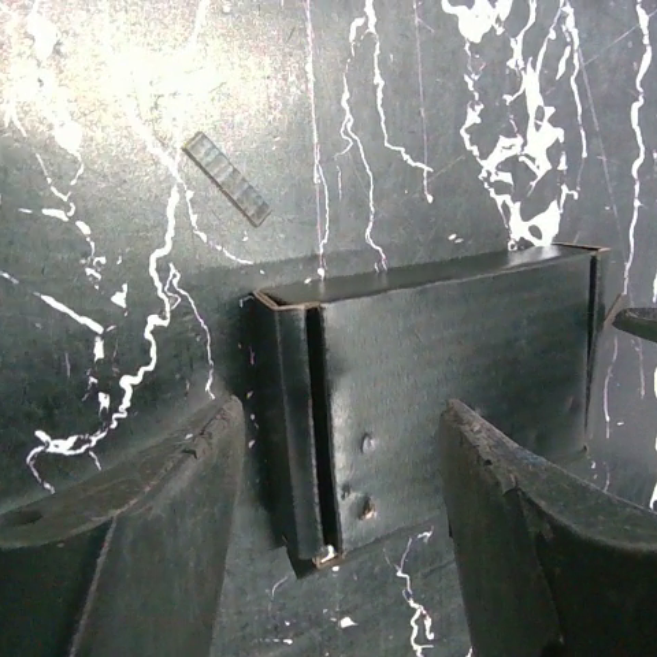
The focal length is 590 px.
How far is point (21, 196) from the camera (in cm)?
14.0
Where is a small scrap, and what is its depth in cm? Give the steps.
Location: (203, 151)
Edge pixels: (192, 139), (264, 219)
Size in pixels = sqrt((264 - 192)**2 + (219 - 139)**2) = 108 px
True size ~ 2.9 cm
Distance from the camera = focal length * true size / size in pixels = 590 * 2.9 / 108 = 15.8 cm
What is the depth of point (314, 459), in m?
0.17
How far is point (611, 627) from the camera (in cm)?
5.6
